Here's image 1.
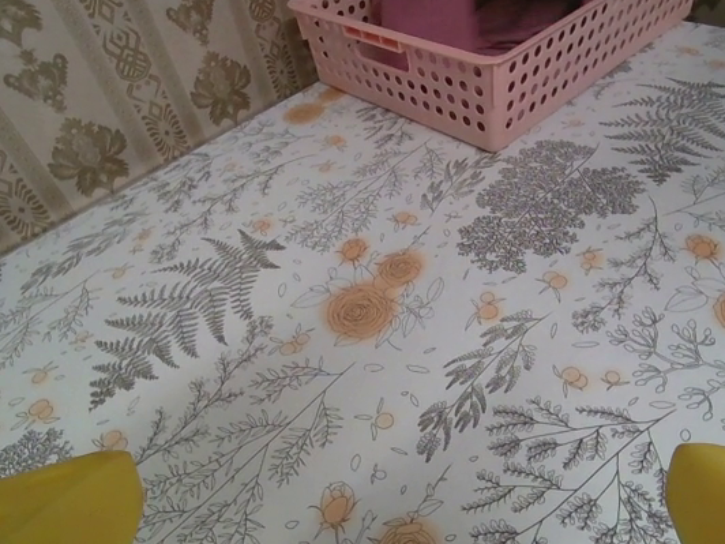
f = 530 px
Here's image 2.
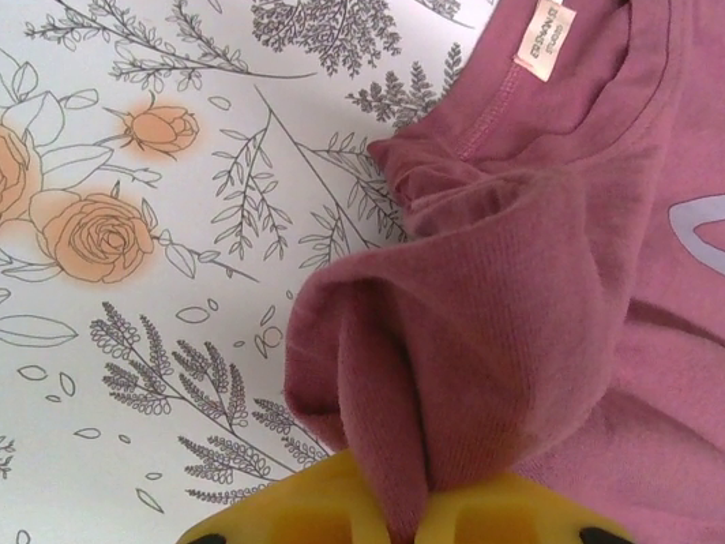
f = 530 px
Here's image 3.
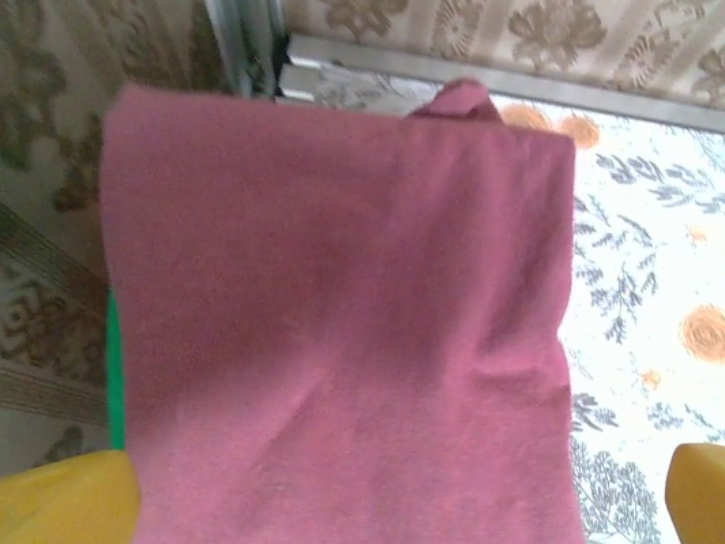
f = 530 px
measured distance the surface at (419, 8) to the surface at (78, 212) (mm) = 265
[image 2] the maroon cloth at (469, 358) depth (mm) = 73
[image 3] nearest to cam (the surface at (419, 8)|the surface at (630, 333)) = surface at (630, 333)
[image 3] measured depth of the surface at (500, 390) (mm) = 185
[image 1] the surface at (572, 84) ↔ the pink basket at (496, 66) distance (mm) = 121
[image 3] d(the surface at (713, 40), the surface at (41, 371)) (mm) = 445
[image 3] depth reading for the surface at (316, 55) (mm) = 401
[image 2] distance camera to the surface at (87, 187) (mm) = 159
